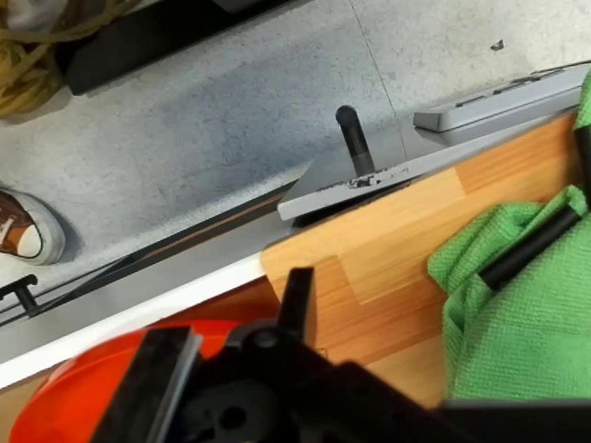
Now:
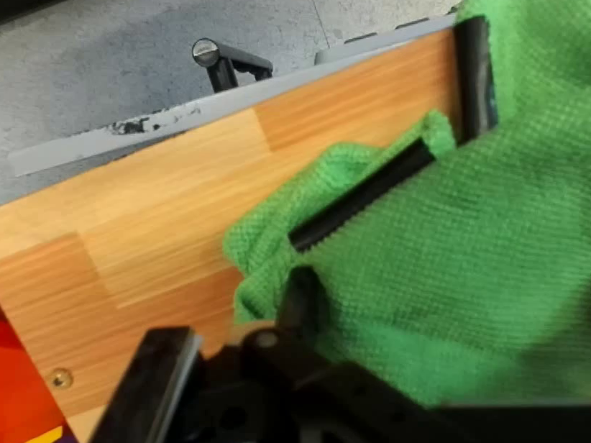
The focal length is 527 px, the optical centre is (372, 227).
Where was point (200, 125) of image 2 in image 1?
[414, 179]
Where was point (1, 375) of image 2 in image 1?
hidden
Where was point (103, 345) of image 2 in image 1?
[348, 331]
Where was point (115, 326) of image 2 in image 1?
[357, 317]
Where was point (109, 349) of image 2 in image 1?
[352, 333]
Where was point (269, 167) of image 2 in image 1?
[463, 205]
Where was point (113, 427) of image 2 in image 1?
on the gripper
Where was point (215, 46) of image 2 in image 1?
[355, 110]
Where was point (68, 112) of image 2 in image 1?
[157, 158]
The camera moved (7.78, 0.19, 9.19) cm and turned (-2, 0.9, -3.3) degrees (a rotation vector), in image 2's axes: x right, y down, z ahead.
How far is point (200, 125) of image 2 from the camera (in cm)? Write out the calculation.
In image 1: (414, 179)
Lens distortion: small
Corrected for the turn = (414, 179) rotated by (2, -0.9, 3.3) degrees = (409, 163)
Disparity in x = 409 − 200 = 209 px
Pixels from centre = 409 − 372 = 37 px
Depth = (focal length × move right − pixels from centre × move ahead) / disparity = (527 × 7.78 − 37 × 9.19) / 209 = (4100.06 − 340.03) / 209 = 3760.03 / 209 = 18.0 cm
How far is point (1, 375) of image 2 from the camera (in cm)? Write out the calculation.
In image 1: hidden, so can't triangulate
Depth by eye ≈ 22.8 cm
